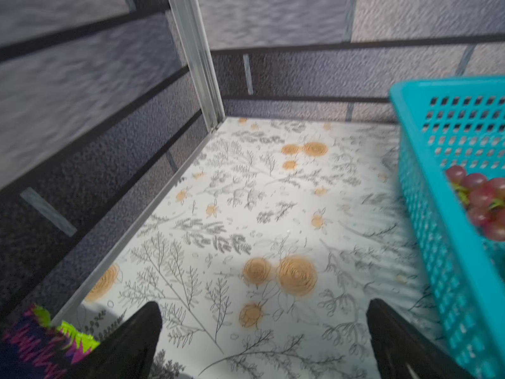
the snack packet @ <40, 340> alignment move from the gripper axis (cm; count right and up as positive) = [-17.3, -8.7]
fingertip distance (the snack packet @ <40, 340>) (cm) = 19.7
